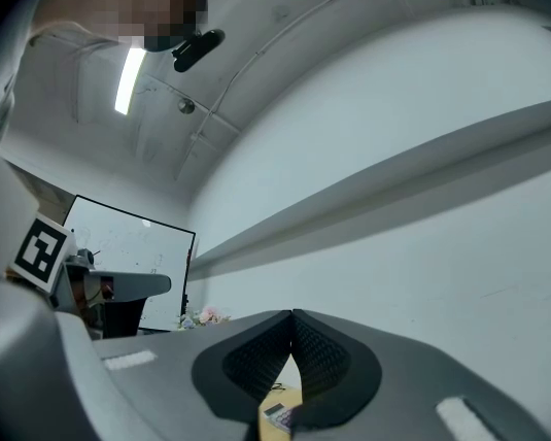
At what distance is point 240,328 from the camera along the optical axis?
0.08m

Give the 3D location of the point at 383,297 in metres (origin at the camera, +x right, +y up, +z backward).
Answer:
(0.323, -0.229, -0.369)

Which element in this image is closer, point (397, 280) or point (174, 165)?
point (397, 280)

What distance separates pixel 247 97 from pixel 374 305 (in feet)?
6.73

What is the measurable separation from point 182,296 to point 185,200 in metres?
2.09

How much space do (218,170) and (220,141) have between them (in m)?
0.48

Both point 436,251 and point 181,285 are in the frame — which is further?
point 181,285

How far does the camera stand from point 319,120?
27.16 inches

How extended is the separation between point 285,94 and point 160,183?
2554 millimetres

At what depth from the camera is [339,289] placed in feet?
1.59

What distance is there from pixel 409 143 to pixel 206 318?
2.949ft

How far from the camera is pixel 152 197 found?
2.36 m

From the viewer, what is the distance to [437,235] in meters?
0.31

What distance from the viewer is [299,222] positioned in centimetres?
70.7

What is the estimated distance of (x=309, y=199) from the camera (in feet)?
1.82

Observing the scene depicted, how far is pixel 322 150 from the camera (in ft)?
1.91

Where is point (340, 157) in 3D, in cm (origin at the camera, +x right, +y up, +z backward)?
(22.2, 22.6, -50.0)

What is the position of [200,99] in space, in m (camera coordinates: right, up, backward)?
(-0.946, 1.490, -1.597)

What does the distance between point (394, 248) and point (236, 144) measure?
182.6 cm

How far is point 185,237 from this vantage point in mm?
1330

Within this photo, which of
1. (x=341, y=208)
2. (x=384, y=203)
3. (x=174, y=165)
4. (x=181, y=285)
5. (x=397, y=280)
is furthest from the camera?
(x=174, y=165)

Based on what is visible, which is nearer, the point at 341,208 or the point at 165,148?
the point at 341,208

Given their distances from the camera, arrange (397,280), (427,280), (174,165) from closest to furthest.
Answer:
1. (427,280)
2. (397,280)
3. (174,165)
